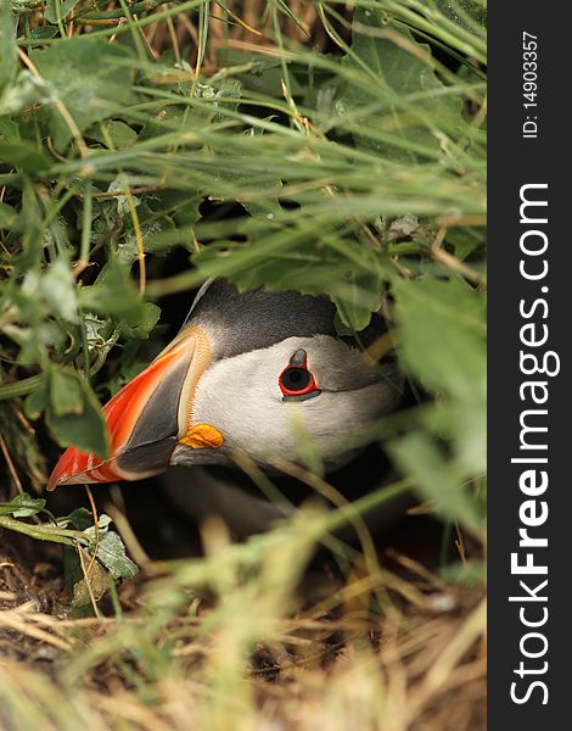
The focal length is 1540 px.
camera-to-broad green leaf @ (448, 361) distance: 28.9 centimetres
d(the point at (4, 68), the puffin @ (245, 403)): 10.5 centimetres
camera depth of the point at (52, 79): 34.2 centimetres
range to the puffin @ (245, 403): 38.8 centimetres
